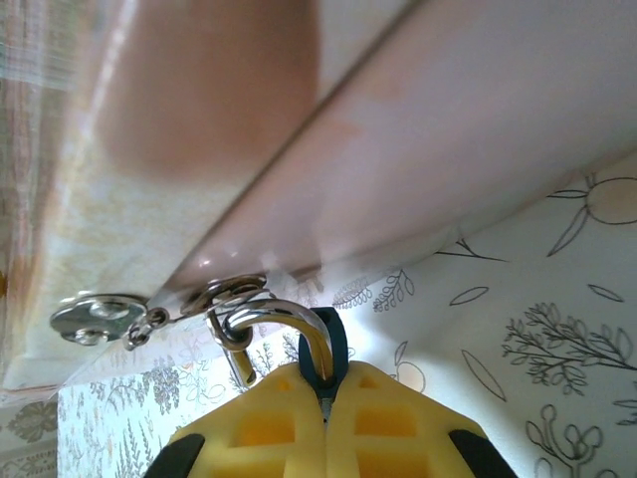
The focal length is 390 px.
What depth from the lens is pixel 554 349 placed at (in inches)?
3.18

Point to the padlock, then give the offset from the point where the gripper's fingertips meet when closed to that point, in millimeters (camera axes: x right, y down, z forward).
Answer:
(323, 352), offset (-1, -11, -9)

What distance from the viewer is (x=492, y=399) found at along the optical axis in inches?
3.56

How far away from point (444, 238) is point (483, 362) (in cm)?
3.1

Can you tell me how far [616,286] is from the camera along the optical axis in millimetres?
73

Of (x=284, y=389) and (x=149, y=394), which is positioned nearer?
(x=284, y=389)

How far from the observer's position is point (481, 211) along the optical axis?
0.281 feet

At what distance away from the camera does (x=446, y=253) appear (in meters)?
0.100

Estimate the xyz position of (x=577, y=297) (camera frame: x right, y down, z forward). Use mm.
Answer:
(52, 12, 78)

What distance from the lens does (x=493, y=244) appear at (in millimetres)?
91

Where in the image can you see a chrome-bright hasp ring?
[234,291]

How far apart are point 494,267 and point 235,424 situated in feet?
0.215

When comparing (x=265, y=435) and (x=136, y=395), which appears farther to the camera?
(x=136, y=395)

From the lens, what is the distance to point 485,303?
0.092 meters

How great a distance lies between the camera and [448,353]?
99 millimetres

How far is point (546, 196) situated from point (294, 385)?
0.220 ft

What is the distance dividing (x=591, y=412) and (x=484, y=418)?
0.023 metres

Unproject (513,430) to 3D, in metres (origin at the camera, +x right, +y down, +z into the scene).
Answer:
(0.043, 0.043, 0.087)

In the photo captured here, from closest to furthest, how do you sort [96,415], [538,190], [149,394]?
[538,190]
[149,394]
[96,415]
